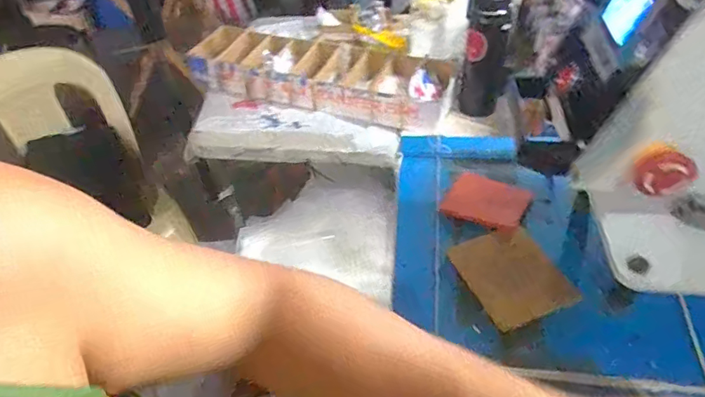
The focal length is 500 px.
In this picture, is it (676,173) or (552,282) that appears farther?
(552,282)

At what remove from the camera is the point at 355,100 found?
3.596 ft

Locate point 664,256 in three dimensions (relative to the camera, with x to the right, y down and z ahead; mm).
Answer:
(301, 57, 503)

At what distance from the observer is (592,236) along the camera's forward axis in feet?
1.898

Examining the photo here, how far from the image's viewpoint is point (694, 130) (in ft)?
1.228

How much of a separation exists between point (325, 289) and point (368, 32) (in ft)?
3.554

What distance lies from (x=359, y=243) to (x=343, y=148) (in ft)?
1.375

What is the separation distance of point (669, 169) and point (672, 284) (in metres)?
0.176

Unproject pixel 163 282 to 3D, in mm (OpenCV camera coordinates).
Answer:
(-110, 49, 282)

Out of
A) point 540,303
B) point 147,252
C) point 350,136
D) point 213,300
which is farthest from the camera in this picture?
point 350,136

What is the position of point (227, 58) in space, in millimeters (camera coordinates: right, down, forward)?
(-307, -343, 1212)

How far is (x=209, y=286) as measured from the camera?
315 mm

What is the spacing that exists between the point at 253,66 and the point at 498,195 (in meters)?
0.768

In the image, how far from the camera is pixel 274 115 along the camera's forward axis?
114.7 cm

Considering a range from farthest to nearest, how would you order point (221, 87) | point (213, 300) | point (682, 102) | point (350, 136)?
point (221, 87) → point (350, 136) → point (682, 102) → point (213, 300)

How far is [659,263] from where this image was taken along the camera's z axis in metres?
0.498

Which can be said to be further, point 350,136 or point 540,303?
point 350,136

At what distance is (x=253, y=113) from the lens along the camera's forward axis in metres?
1.159

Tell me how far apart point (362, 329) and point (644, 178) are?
0.755 feet

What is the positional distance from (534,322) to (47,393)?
45.8 cm

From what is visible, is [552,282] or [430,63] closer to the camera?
[552,282]

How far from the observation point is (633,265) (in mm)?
489

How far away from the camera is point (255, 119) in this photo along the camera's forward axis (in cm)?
114.3
